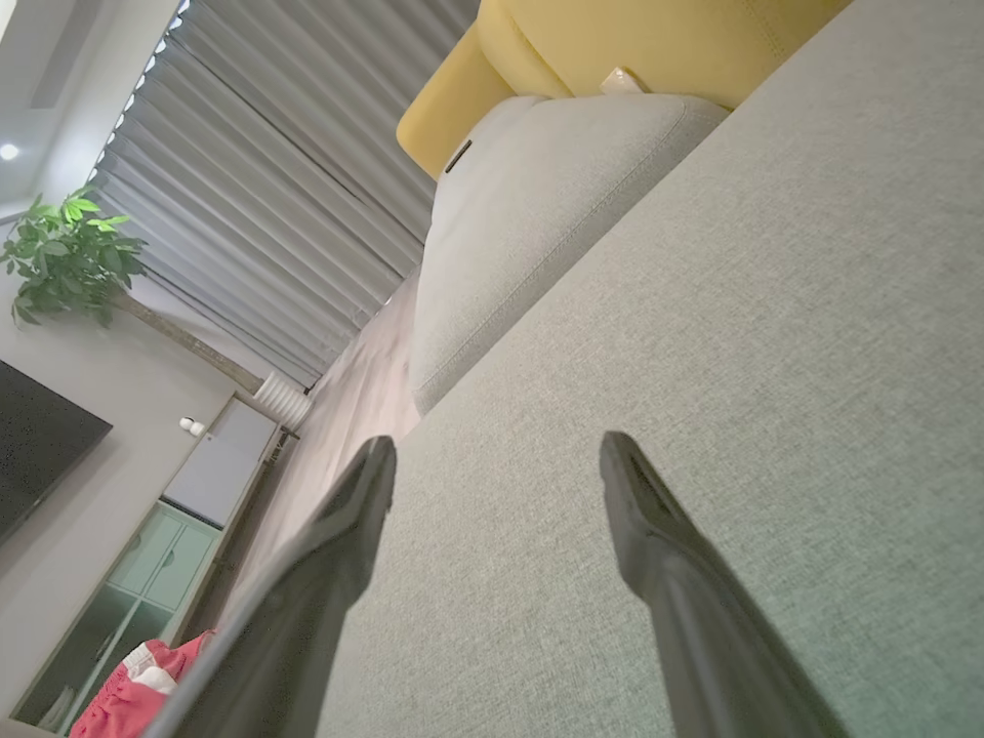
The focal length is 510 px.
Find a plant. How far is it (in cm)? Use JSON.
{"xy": [65, 257], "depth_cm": 284.6}
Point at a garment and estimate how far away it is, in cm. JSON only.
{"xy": [136, 697], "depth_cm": 38.8}
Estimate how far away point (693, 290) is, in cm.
26.2
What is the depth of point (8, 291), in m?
2.836
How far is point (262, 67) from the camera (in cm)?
317.5
